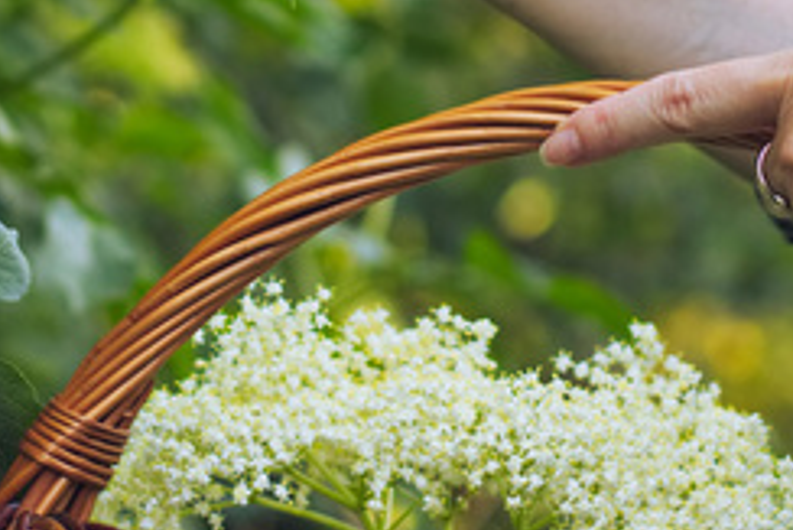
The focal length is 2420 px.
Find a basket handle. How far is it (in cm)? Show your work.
Location: (242, 258)
Opposite edges: (1, 486), (625, 82)
Size in pixels = √((625 − 1)² + (486 − 82)²) = 743 px
Physical size ≈ 19.3 cm
Depth = focal length × physical size ÷ size in pixels = 2420 × 19.3 ÷ 743 = 62.9 cm
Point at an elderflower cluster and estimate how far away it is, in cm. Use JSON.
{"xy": [489, 440], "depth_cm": 63.2}
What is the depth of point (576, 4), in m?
0.798
